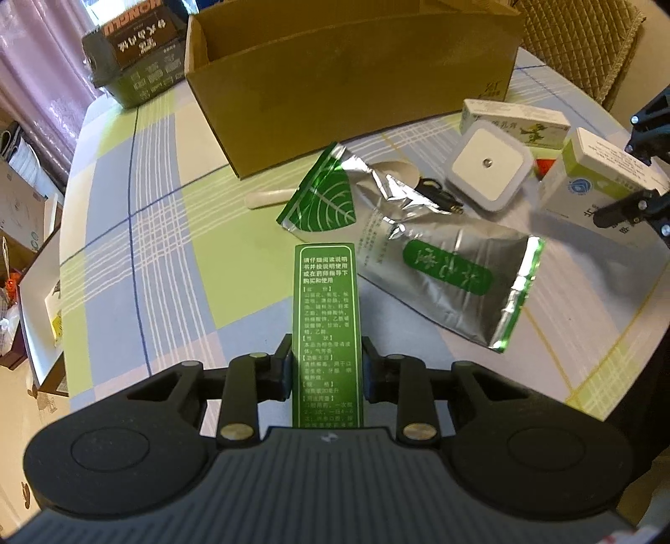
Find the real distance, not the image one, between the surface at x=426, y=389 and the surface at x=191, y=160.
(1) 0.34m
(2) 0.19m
1
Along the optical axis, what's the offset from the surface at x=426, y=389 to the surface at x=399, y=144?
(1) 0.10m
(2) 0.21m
2
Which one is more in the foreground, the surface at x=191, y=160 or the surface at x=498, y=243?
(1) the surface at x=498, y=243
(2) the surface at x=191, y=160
1
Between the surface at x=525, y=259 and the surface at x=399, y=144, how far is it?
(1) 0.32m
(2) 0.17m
2
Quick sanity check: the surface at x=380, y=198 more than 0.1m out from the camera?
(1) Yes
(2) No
1
